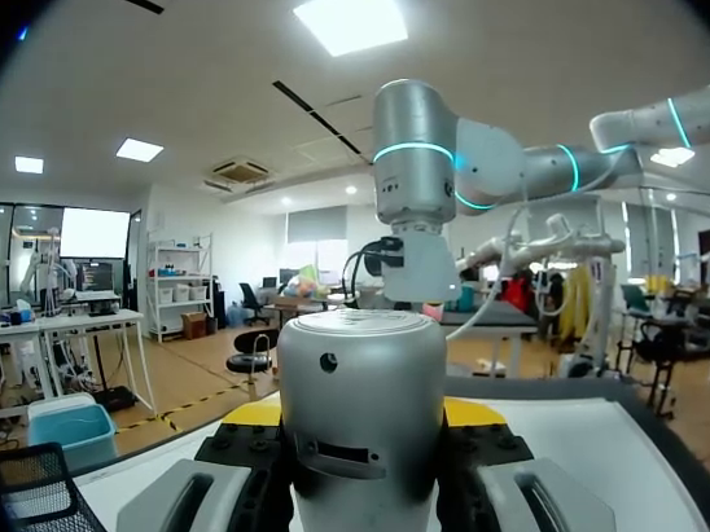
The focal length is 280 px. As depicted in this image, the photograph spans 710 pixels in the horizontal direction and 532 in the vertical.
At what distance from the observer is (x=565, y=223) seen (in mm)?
999

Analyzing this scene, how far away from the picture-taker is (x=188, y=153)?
2.977 metres

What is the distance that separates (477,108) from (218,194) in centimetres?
468.2

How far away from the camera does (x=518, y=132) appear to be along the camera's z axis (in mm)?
2503

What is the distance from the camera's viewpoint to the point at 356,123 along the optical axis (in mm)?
2741

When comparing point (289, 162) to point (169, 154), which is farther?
point (289, 162)

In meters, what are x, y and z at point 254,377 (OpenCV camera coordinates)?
(-0.948, 1.021, 2.285)

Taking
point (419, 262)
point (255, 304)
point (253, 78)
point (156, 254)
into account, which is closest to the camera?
point (419, 262)

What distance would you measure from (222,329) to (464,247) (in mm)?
4626

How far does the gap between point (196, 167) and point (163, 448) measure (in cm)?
426.0

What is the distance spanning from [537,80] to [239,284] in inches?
227.44

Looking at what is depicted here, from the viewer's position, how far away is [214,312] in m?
4.566

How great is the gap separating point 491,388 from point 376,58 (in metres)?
2.244

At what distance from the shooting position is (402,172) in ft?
0.922

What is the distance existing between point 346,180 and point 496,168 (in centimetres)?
419.4

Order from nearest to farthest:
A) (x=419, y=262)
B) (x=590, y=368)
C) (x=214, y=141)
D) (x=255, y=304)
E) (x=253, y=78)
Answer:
1. (x=419, y=262)
2. (x=590, y=368)
3. (x=253, y=78)
4. (x=214, y=141)
5. (x=255, y=304)

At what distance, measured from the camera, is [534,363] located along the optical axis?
2445mm

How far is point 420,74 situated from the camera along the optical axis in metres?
1.846

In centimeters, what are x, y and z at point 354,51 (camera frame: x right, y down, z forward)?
(-3.0, -162.1, 159.2)

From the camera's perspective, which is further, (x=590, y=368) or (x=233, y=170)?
(x=233, y=170)

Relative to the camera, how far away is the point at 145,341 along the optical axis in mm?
3160

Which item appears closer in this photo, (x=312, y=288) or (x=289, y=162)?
(x=312, y=288)

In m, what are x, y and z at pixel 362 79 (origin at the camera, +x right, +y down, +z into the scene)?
(0.039, -1.615, 1.969)
